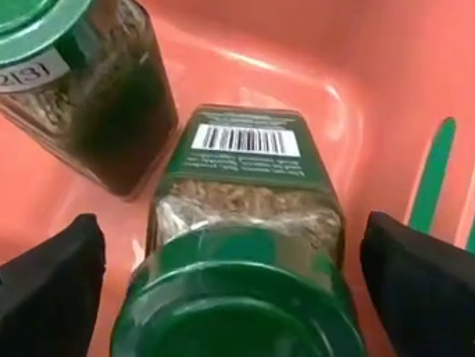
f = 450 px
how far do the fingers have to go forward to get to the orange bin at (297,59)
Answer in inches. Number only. 4
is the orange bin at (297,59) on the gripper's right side yes
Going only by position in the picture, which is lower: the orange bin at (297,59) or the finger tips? the finger tips
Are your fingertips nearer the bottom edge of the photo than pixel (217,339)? no
